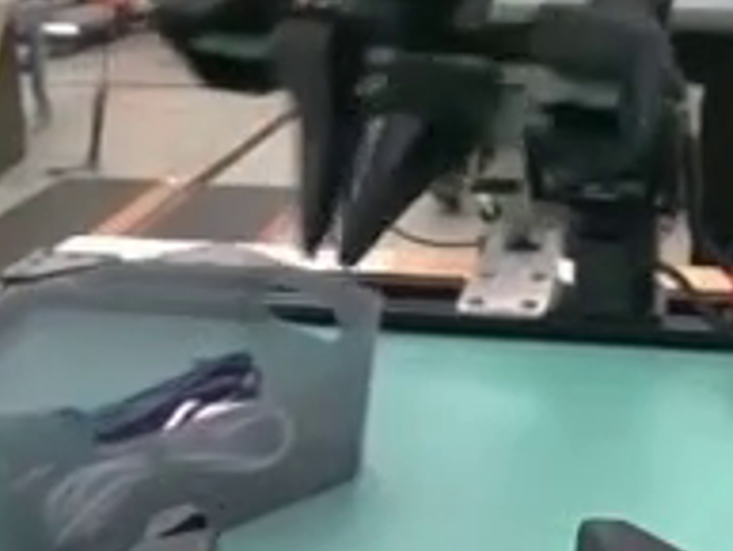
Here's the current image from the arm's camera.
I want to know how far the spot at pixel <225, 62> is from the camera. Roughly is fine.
approximately 0.48 meters

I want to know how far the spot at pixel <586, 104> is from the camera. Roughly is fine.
approximately 0.43 meters

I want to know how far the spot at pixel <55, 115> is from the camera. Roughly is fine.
approximately 5.17 meters

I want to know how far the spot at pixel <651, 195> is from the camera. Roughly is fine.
approximately 0.68 meters

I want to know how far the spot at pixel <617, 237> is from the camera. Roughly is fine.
approximately 0.69 meters

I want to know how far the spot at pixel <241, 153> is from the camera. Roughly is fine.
approximately 4.55 meters

